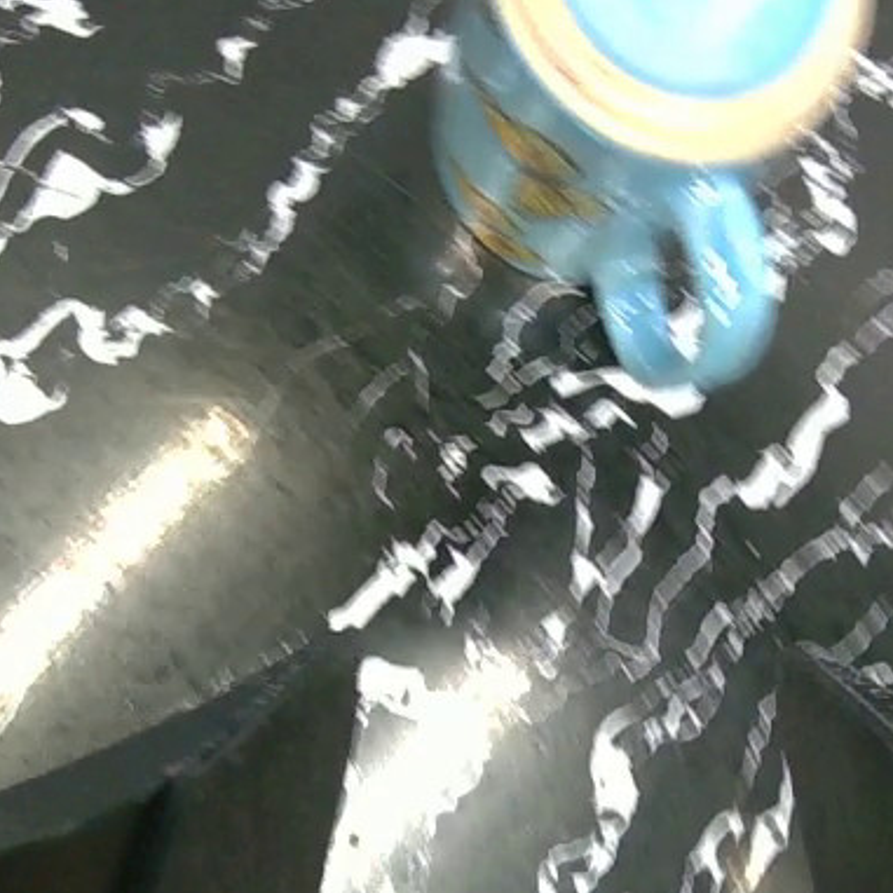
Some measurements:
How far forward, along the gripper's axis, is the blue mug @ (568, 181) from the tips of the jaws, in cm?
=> The blue mug @ (568, 181): 11.9 centimeters.
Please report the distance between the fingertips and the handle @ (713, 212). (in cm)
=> Around 11.0 centimeters to the handle @ (713, 212).
